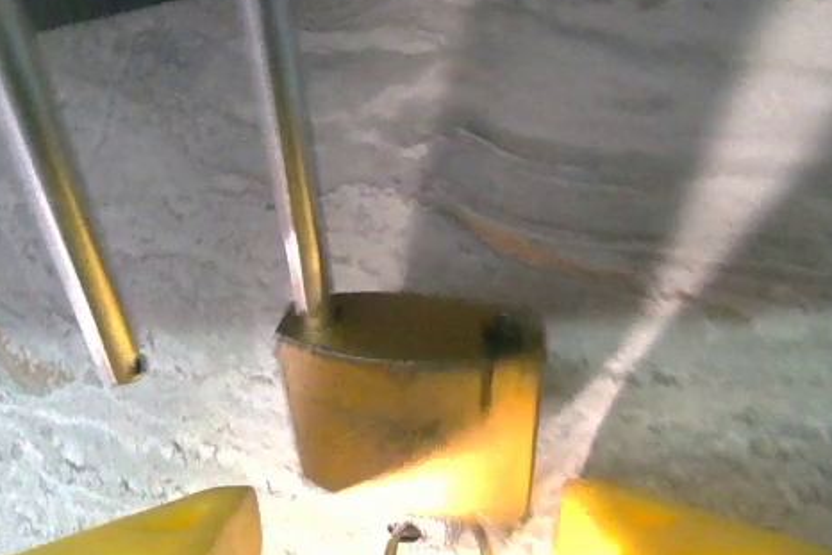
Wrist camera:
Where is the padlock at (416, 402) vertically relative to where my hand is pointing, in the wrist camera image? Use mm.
25 up
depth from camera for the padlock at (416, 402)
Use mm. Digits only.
75
